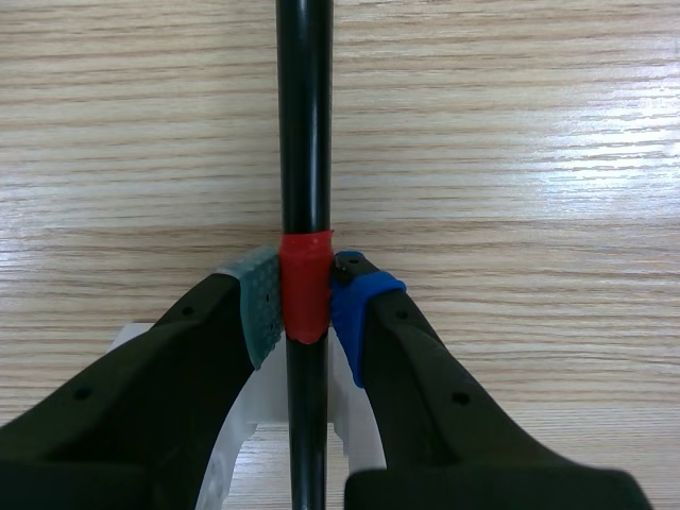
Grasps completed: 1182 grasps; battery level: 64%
1. What is the depth value of point (252, 151) in cm? Roughly is fine. Use a full sentence.
Point (252, 151) is at a depth of 12 centimeters.
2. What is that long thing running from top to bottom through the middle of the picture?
It is a thin, glossy black rod with a red band around it.
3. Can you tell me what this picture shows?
Two black gripper fingers, one with a teal pad and one with a blue pad, close around the red band on a long black rod, above a surface with a pale wood grain.
4. i need the depth for point (316, 186)
Measure in cm. Roughly is fine. Use a full sentence.
The distance between the lens and point (316, 186) is 10 centimeters.
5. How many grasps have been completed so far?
1182 grasps have been completed.
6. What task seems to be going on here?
A gripper seems to be grasping or holding a black rod by its red band.
7. Is the black charging rod at (304, 129) located more distant from the camera compared to point (44, 156)?
No
